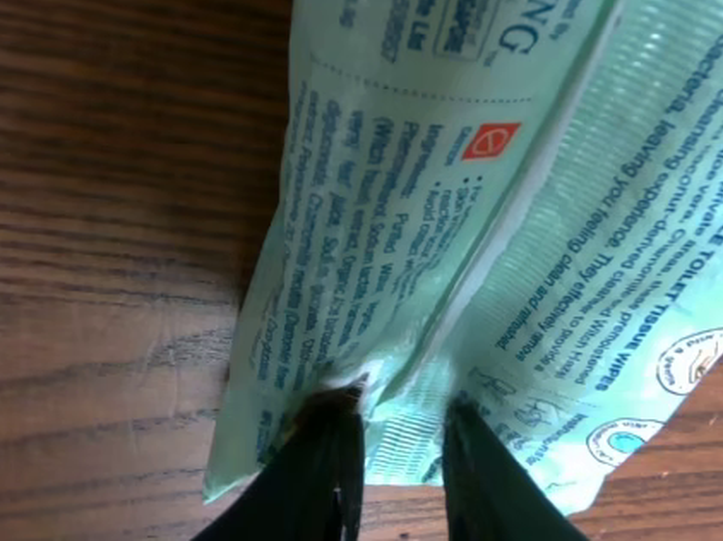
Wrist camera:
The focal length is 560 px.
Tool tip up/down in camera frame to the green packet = Up
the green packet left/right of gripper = Right
